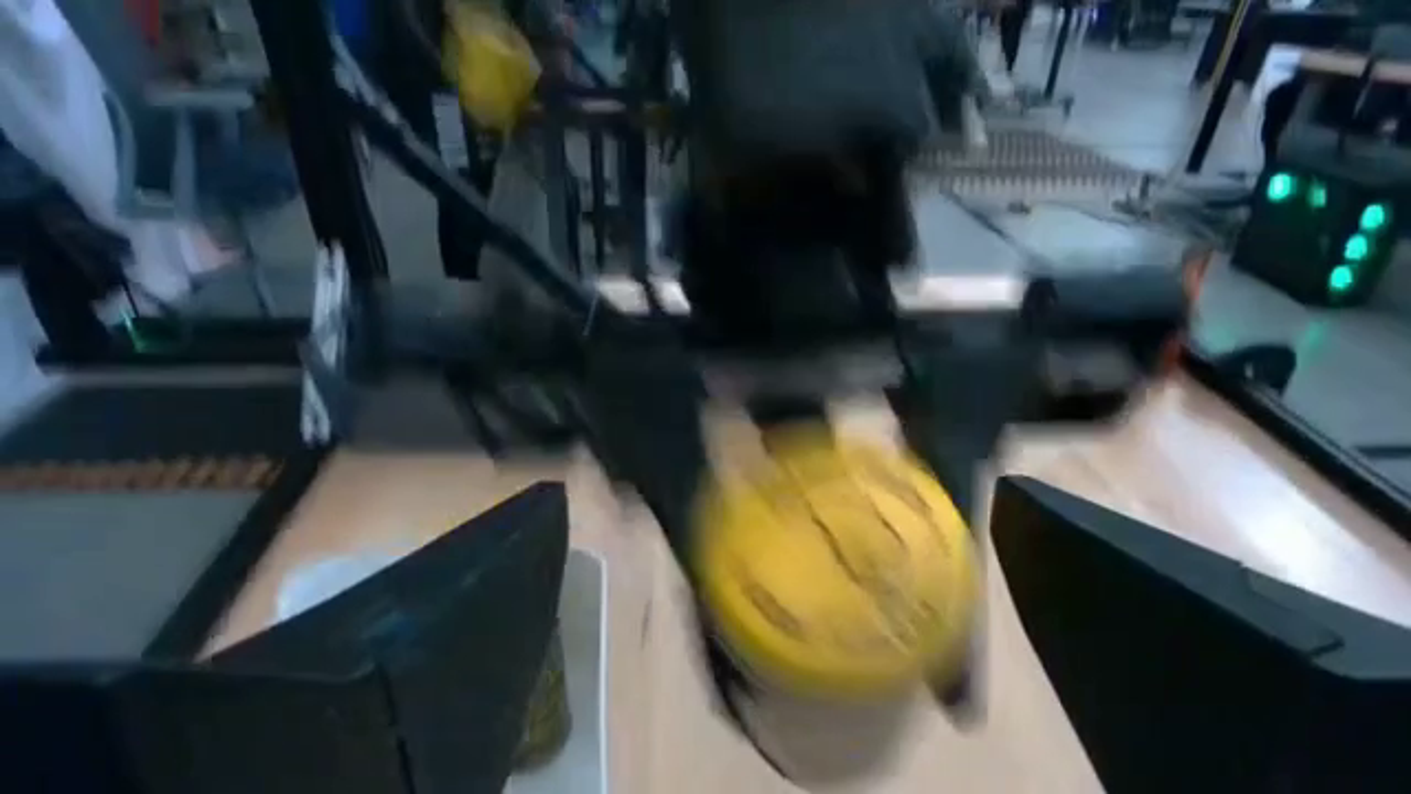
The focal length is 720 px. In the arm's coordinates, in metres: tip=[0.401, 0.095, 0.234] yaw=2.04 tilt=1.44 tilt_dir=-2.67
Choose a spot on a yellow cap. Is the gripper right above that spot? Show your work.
Yellow cap: pixel (834, 548)
Going straight down, the gripper lands at: (763, 636)
Error right in the picture ~ 0.013 m
Error up in the picture ~ 0.013 m
Picture right, in the arm's axes = (cos(yaw), sin(yaw)) = (cos(2.04), sin(2.04)) = (-0.452, 0.892)
Picture up, in the arm's axes = (-sin(yaw), cos(yaw)) = (-0.892, -0.452)
Move = error right * picture right + error up * picture up = 0.013 * (-0.452, 0.892) + 0.013 * (-0.892, -0.452) = (-0.017, 0.006) m
Target = tip + move = (0.401, 0.095) + (-0.017, 0.006) = (0.384, 0.101) m
Length of the move = sqrt((-0.017)**2 + 0.006**2) = 0.018 m
Lined up (within 0.02 m)? 0.018 < 0.02, so yes
